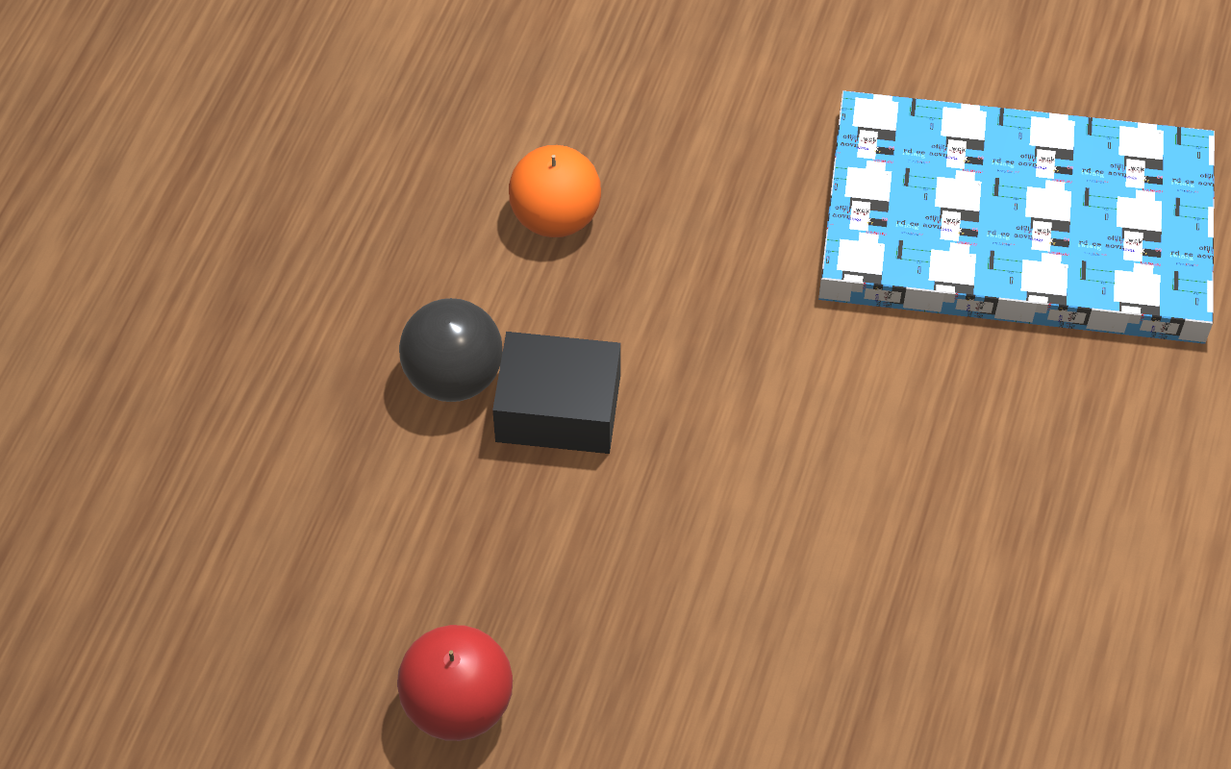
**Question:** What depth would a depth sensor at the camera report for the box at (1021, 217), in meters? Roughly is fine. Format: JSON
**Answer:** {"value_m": 1.6}

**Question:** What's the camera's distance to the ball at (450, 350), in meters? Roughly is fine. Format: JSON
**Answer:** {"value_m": 1.5}

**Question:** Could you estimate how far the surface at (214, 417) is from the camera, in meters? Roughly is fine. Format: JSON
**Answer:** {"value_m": 1.6}

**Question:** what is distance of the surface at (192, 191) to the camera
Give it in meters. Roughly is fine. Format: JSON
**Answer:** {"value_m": 1.7}

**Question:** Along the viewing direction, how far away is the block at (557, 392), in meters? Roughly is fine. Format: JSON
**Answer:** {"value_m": 1.5}

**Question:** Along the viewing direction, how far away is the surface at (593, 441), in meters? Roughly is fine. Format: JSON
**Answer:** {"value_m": 1.5}

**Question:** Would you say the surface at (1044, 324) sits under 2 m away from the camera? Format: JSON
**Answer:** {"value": true}

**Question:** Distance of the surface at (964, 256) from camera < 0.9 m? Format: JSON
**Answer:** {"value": false}

